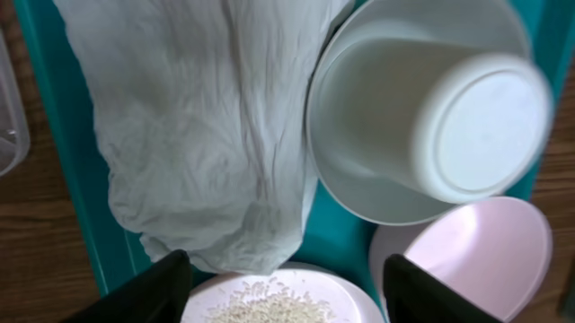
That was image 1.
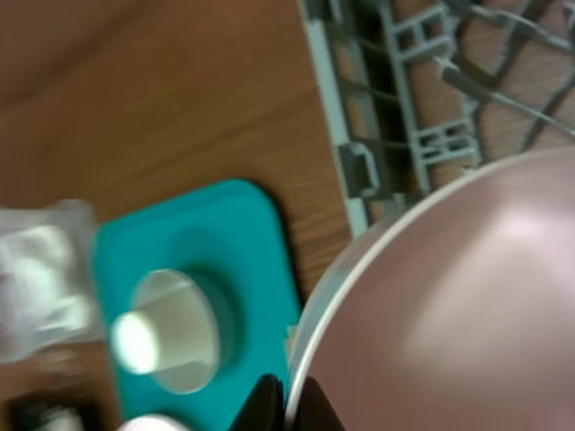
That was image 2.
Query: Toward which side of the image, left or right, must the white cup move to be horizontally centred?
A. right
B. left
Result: A.
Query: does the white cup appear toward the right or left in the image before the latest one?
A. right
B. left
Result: A.
